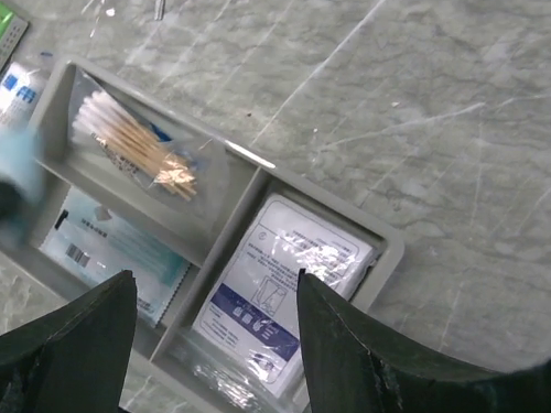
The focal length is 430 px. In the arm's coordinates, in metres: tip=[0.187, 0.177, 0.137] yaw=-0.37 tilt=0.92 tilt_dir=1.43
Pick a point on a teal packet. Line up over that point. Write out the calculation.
Teal packet: at (118, 249)
Spot straight below the gripper: (272, 262)
Gap right in the image ≈ -0.110 m
Gap up in the image ≈ 0.004 m
Image right, in the arm's axes = (cos(yaw), sin(yaw)) = (cos(-0.37), sin(-0.37)) = (0.932, -0.362)
Image up, in the arm's axes = (-sin(yaw), cos(yaw)) = (0.362, 0.932)
Move = gap right * image right + gap up * image up = -0.110 * (0.932, -0.362) + 0.004 * (0.362, 0.932) = (-0.101, 0.044) m
New position = tip + move = (0.187, 0.177) + (-0.101, 0.044) = (0.086, 0.221) m
Distance to move = sqrt((-0.101)^2 + 0.044^2) = 0.110 m
Lined up before moving (within 0.02 m)? 0.110 >= 0.02, so no
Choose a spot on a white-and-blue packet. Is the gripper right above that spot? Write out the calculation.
White-and-blue packet: at (283, 291)
Spot straight below the gripper: (272, 262)
Gap right in the image ≈ 0.007 m
Gap up in the image ≈ -0.015 m
Image right, in the arm's axes = (cos(yaw), sin(yaw)) = (cos(-0.37), sin(-0.37)) = (0.932, -0.362)
Image up, in the arm's axes = (-sin(yaw), cos(yaw)) = (0.362, 0.932)
Move = gap right * image right + gap up * image up = 0.007 * (0.932, -0.362) + (-0.015) * (0.362, 0.932) = (0.001, -0.017) m
New position = tip + move = (0.187, 0.177) + (0.001, -0.017) = (0.188, 0.160) m
Distance to move = sqrt(0.001^2 + (-0.017)^2) = 0.017 m
Lined up (within 0.02 m)? 0.017 < 0.02, so yes
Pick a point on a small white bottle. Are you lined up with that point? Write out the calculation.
Small white bottle: at (11, 93)
Spot straight below the gripper: (272, 262)
Gap right in the image ≈ -0.173 m
Gap up in the image ≈ 0.108 m
Image right, in the arm's axes = (cos(yaw), sin(yaw)) = (cos(-0.37), sin(-0.37)) = (0.932, -0.362)
Image up, in the arm's axes = (-sin(yaw), cos(yaw)) = (0.362, 0.932)
Move = gap right * image right + gap up * image up = -0.173 * (0.932, -0.362) + 0.108 * (0.362, 0.932) = (-0.122, 0.163) m
New position = tip + move = (0.187, 0.177) + (-0.122, 0.163) = (0.065, 0.340) m
Distance to move = sqrt((-0.122)^2 + 0.163^2) = 0.204 m
Lined up (within 0.02 m)? 0.204 >= 0.02, so no
